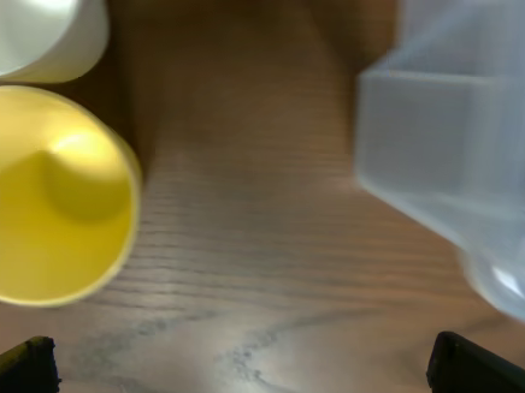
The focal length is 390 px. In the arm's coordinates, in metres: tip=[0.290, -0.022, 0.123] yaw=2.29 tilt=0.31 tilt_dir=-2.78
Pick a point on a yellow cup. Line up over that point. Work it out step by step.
Yellow cup: at (24, 178)
Going straight down, the gripper lands at: (207, 235)
Gap right in the picture ≈ -0.092 m
Gap up in the picture ≈ 0.034 m
Picture right, in the arm's axes = (cos(yaw), sin(yaw)) = (cos(2.29), sin(2.29)) = (-0.659, 0.752)
Picture up, in the arm's axes = (-sin(yaw), cos(yaw)) = (-0.752, -0.659)
Move = gap right * picture right + gap up * picture up = -0.092 * (-0.659, 0.752) + 0.034 * (-0.752, -0.659) = (0.035, -0.092) m
New position = tip + move = (0.290, -0.022) + (0.035, -0.092) = (0.325, -0.114) m
Distance to move = sqrt(0.035^2 + (-0.092)^2) = 0.098 m
Lined up before moving (within 0.02 m)? 0.098 >= 0.02, so no
